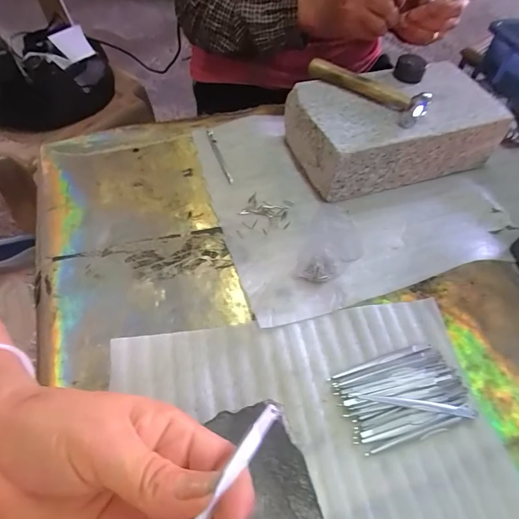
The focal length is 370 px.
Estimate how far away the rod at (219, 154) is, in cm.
48.4
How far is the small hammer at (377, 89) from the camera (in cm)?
44.6
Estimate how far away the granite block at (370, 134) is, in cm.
48.2
